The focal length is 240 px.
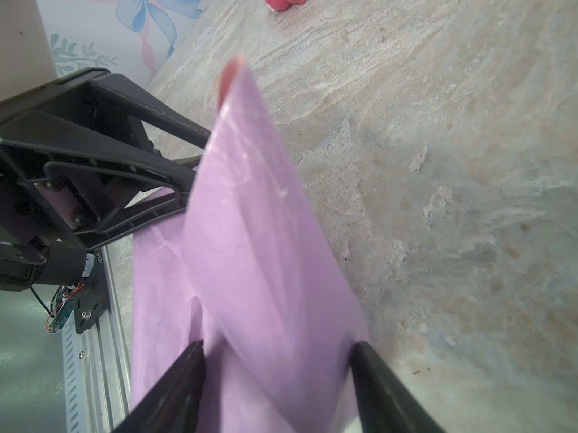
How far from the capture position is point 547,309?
14.9 centimetres

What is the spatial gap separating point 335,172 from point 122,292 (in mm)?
334

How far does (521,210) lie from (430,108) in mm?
100

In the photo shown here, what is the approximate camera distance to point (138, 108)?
0.127m

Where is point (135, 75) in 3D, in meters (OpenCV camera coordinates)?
(-0.342, -0.294, 0.526)

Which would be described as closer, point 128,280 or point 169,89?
point 128,280

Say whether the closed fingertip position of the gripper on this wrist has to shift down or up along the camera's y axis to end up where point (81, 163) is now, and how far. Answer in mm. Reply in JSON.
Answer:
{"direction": "up", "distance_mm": 72}

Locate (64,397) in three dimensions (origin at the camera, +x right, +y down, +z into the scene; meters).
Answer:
(-0.320, 0.242, 0.333)

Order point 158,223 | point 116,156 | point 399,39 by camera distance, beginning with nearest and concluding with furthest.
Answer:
point 116,156
point 158,223
point 399,39

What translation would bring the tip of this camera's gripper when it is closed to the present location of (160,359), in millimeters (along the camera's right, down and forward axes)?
(-51, 8, 10)

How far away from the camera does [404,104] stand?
0.226 meters

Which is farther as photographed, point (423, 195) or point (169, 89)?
point (169, 89)

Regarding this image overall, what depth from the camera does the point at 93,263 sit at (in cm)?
38.3

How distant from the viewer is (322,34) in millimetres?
300

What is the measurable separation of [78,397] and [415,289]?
441 millimetres

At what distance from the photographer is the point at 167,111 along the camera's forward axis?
5.12 inches

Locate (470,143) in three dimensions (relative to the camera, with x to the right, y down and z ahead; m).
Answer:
(0.139, -0.053, 0.193)

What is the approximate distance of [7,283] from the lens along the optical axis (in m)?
0.300

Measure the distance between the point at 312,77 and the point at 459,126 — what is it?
16.5cm

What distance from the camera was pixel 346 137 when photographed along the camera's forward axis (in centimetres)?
24.4

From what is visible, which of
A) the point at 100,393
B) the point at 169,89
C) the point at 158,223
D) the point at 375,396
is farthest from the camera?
the point at 169,89

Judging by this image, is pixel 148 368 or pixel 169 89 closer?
pixel 148 368

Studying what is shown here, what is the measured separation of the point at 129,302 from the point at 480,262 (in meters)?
0.392

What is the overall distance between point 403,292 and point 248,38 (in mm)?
391

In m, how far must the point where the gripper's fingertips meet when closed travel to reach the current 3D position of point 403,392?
0.045

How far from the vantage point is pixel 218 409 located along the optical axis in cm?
8.0

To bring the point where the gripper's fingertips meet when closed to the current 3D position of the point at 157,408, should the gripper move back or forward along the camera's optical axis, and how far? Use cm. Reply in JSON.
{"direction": "back", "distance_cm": 3.3}
